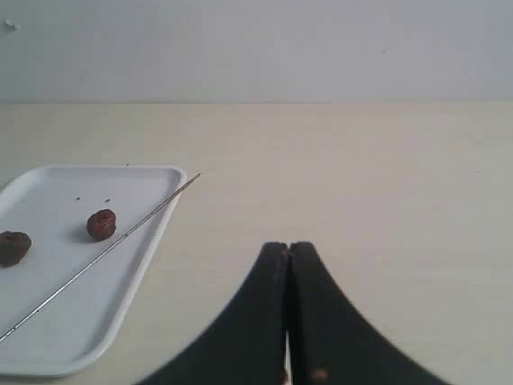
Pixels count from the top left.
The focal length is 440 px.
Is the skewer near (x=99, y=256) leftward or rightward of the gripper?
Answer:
left
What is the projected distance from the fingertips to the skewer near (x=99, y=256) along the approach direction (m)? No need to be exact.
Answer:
0.25 metres more.
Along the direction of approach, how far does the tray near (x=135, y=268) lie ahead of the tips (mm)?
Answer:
Looks like 234 millimetres.
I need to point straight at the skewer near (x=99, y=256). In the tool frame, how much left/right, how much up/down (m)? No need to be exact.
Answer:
The gripper should go 0.17 metres to the left and 0.16 metres down.
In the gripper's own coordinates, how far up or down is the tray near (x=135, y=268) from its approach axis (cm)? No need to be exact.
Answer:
The up/down move of the end effector in its own frame that lines it up with the tray near (x=135, y=268) is 16 centimetres down.
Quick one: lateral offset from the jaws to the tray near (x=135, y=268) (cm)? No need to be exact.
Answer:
About 13 centimetres to the left, I think.
